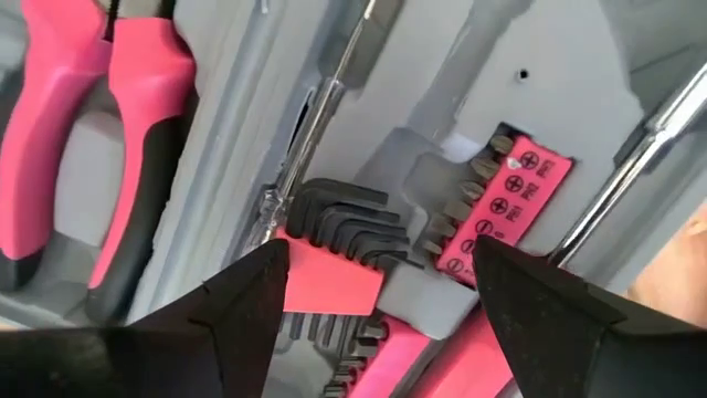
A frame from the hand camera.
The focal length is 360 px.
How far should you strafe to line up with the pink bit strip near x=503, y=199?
3.4 cm to the right.
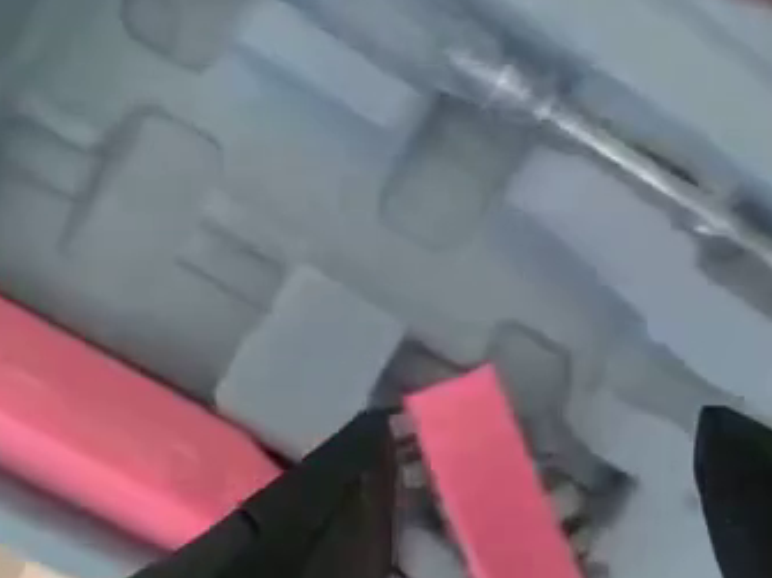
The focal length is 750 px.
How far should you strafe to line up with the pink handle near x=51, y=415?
8.6 cm to the left.
